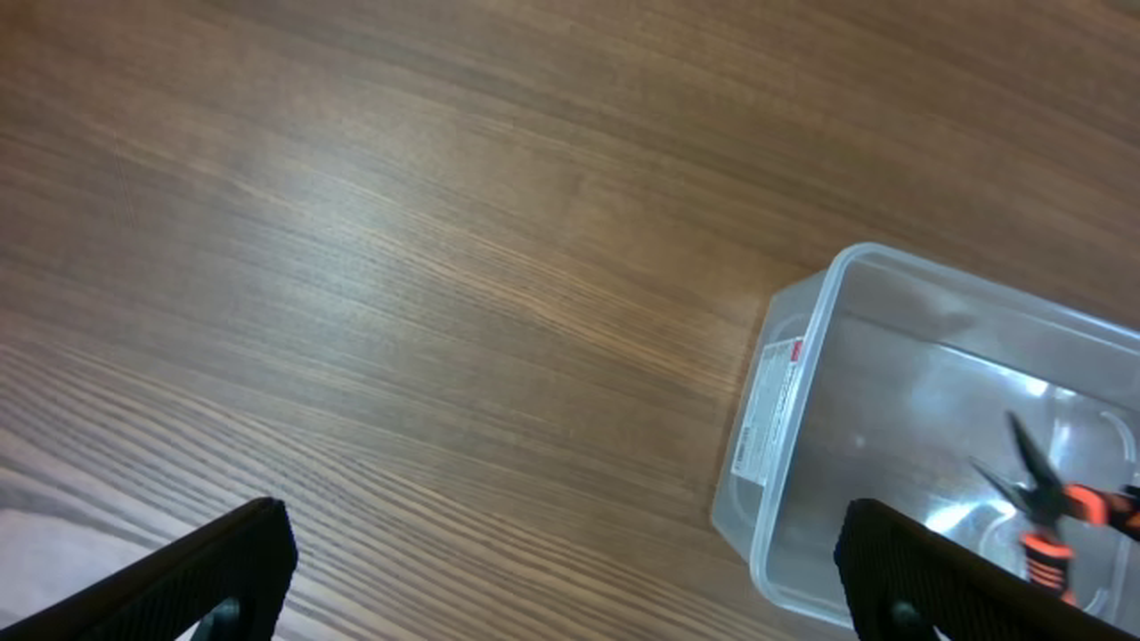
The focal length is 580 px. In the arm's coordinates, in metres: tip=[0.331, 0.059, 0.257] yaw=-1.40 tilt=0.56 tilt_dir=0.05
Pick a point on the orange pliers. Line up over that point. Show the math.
Orange pliers: at (1046, 501)
Going straight down, the gripper lands at: (536, 418)
Error right in the picture: about 0.319 m
Error up in the picture: about -0.049 m
Picture right, in the arm's axes = (cos(yaw), sin(yaw)) = (cos(-1.40), sin(-1.40)) = (0.170, -0.985)
Picture up, in the arm's axes = (-sin(yaw), cos(yaw)) = (0.985, 0.170)
Move = error right * picture right + error up * picture up = 0.319 * (0.170, -0.985) + (-0.049) * (0.985, 0.170) = (0.006, -0.323) m
Goal = tip + move = (0.331, 0.059) + (0.006, -0.323) = (0.337, -0.264) m
Length of the move = sqrt(0.006^2 + (-0.323)^2) = 0.323 m
Lined up already (within 0.02 m)? 0.323 >= 0.02, so no
